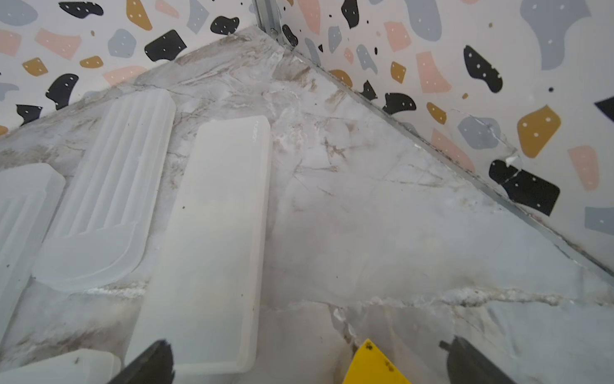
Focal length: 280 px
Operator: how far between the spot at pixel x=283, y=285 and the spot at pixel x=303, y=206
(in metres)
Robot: 0.063
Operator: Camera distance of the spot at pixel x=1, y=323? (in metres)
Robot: 0.199
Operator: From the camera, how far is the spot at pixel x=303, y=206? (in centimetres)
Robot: 22.8
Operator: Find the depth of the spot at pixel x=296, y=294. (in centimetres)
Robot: 18.5
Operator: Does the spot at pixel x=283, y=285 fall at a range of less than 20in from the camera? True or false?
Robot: true
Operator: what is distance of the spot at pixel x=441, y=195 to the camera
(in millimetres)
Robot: 218
